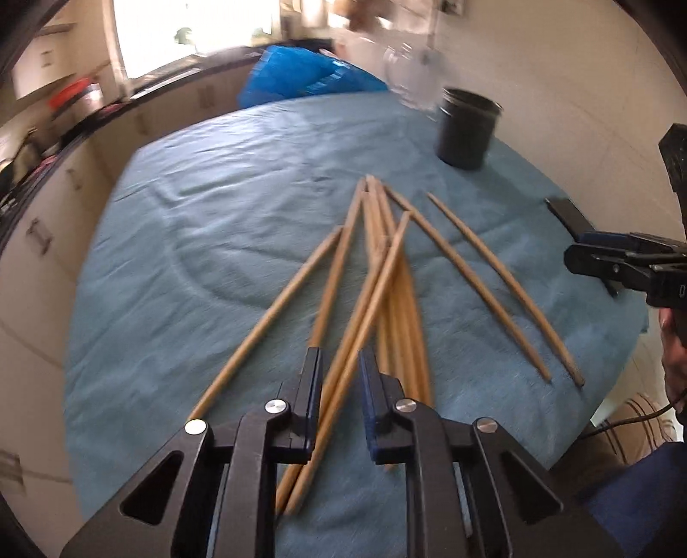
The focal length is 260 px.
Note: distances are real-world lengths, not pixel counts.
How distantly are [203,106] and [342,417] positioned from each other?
1528 mm

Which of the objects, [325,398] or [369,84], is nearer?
[325,398]

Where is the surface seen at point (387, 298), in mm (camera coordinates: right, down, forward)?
(32, 8, 183)

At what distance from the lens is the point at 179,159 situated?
1.096 ft

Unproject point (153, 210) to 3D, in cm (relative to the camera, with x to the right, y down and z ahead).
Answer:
(-23.2, -9.5, 25.6)

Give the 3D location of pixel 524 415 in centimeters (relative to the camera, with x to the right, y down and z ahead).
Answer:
(12.2, 8.5, 12.8)

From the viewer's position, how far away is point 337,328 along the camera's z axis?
0.572ft

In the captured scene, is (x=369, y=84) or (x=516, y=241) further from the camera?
(x=369, y=84)

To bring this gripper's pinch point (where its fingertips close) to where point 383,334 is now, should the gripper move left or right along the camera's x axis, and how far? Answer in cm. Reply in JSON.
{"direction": "right", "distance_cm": 2.8}

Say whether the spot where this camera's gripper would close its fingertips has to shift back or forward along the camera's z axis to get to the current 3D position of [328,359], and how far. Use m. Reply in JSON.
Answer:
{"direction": "forward", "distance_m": 0.031}

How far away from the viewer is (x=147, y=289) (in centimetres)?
19.0

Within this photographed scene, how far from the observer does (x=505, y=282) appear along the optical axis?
0.638 feet

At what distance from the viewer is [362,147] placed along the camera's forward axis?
328 mm

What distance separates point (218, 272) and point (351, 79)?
64.5 cm

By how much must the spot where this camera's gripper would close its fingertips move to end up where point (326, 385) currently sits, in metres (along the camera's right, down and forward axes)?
(-0.008, 0.022, 0.015)

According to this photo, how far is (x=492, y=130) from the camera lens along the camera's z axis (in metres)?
0.26

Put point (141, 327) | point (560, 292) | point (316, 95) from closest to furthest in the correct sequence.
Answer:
point (141, 327)
point (560, 292)
point (316, 95)

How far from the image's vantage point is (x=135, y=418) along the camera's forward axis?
0.412 feet

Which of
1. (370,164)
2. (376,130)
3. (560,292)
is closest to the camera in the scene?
(560,292)

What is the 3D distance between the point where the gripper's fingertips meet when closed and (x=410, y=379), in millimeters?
48

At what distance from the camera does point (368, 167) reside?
0.966 ft

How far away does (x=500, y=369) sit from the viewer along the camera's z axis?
0.15 m

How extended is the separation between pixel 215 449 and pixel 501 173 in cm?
43.1

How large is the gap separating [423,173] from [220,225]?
0.24m

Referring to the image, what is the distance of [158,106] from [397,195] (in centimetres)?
144.9

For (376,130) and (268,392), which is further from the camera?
(376,130)

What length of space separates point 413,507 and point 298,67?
933 millimetres
